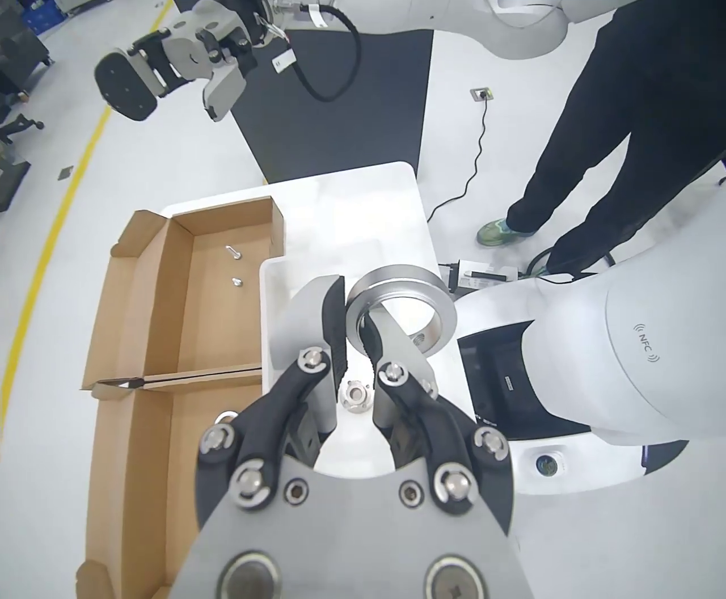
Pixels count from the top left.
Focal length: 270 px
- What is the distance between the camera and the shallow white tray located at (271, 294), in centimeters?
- Looks like 43 cm.
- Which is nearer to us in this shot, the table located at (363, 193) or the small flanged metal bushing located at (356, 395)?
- The small flanged metal bushing is in front.
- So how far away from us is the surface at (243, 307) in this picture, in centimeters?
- 51 cm from the camera.
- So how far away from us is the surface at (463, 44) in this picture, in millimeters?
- 1845 mm or so.
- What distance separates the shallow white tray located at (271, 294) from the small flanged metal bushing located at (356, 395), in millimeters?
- 206 mm
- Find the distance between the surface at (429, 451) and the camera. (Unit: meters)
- Somewhere near 0.07 m.
